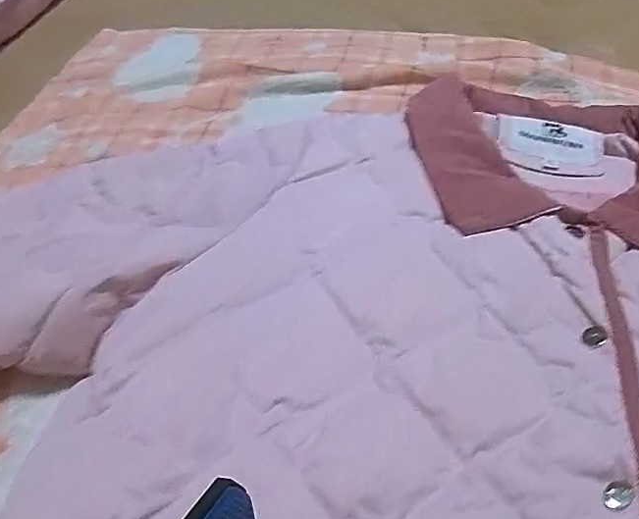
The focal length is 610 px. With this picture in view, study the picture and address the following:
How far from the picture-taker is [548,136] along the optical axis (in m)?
0.461

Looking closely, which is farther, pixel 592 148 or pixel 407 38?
pixel 407 38

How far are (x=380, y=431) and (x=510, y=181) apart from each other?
216mm

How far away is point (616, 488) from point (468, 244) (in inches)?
7.02

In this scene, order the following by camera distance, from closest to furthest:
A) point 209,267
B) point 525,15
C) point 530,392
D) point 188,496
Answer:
1. point 188,496
2. point 530,392
3. point 209,267
4. point 525,15

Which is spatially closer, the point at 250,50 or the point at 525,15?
the point at 250,50

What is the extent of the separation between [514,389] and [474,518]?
78mm

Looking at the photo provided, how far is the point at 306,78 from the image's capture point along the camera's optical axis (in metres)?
0.561

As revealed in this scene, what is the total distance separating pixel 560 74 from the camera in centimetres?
56.8

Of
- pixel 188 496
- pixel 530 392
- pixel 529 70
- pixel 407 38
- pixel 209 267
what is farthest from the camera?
pixel 407 38

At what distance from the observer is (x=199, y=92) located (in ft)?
1.831

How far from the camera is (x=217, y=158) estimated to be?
1.414ft

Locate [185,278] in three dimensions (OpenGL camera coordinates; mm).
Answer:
(-77, -9, -337)

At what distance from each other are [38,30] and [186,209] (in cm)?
54.4

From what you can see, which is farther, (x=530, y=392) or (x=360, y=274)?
(x=360, y=274)

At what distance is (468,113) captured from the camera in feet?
1.485

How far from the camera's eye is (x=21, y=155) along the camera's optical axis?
510 millimetres

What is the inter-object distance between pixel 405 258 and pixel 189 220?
13.8 cm

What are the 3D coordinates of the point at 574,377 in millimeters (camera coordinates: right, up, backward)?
(132, -61, -292)

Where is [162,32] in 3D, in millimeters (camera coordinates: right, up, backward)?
(-197, 263, -665)

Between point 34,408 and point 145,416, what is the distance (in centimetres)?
9.2

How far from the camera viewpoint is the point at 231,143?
44.7 cm

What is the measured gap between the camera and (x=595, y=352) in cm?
30.4
